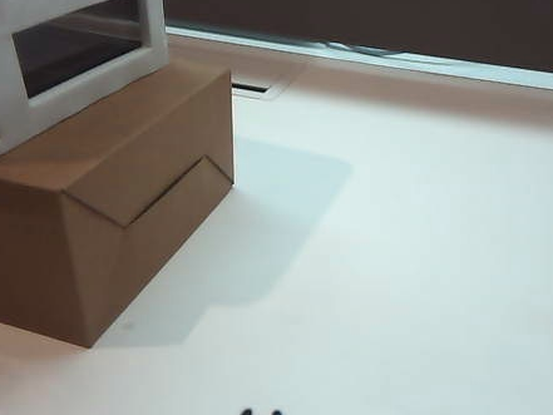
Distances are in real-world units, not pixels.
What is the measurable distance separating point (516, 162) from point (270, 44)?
363 mm

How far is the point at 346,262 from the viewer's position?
35.5 cm

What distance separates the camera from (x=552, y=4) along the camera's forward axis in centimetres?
55.8

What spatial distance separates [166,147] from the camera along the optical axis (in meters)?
0.322

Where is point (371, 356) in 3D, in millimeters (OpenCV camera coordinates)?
(49, 77, 290)

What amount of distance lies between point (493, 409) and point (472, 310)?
0.222ft

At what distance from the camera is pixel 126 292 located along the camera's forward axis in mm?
313

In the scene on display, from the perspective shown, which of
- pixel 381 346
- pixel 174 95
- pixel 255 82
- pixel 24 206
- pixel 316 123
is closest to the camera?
pixel 24 206

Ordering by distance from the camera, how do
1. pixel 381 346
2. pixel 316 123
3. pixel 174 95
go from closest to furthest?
pixel 381 346 < pixel 174 95 < pixel 316 123

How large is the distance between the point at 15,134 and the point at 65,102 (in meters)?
0.035

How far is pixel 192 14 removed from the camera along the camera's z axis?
0.709 metres

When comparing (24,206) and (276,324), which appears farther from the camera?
(276,324)

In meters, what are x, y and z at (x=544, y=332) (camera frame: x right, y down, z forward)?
(0.148, 0.069, 0.306)

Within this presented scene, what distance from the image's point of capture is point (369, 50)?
693 mm

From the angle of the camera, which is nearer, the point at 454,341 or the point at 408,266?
the point at 454,341

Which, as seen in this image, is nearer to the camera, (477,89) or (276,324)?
(276,324)

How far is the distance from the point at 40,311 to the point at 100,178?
0.076 m

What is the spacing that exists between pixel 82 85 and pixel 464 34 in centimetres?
43.9

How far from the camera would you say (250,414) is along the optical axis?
241 millimetres

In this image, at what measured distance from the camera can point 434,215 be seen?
0.403m

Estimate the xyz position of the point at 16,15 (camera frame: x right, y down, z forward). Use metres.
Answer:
(-0.114, -0.085, 0.263)

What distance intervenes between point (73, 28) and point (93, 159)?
0.095 meters

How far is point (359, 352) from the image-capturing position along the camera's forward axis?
292 mm
